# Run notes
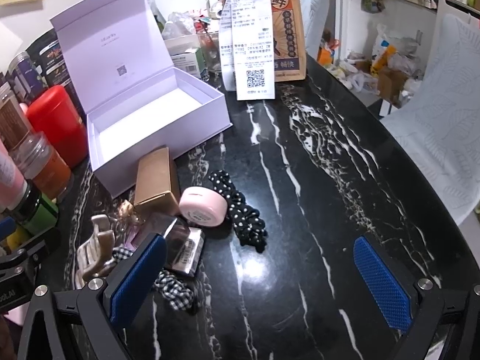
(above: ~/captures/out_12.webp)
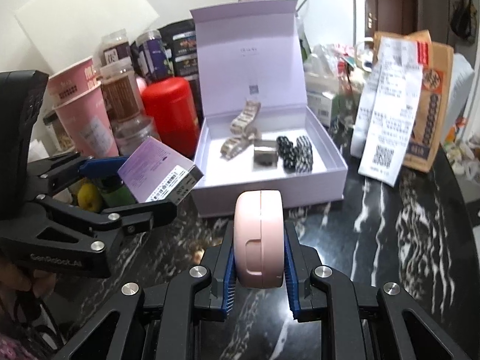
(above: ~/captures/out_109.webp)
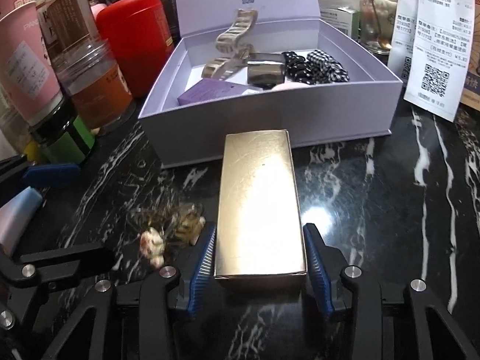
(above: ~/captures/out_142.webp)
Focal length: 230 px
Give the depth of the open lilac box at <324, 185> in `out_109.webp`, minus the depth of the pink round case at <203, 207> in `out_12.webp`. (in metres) 0.100 m
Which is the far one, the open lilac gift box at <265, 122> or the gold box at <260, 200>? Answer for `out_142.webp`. The open lilac gift box
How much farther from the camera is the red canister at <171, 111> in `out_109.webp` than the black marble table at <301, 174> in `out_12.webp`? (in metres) 0.099 m
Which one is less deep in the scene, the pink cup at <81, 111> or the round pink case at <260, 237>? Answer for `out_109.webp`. The round pink case
